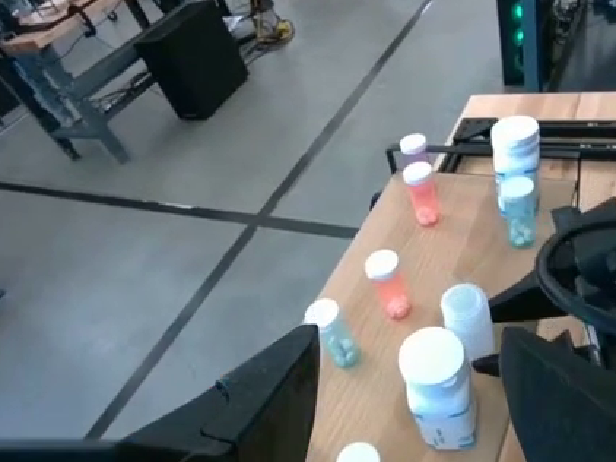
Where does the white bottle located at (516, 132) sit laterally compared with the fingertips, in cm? 11 centimeters to the right.
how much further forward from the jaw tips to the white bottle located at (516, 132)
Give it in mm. 314 millimeters.
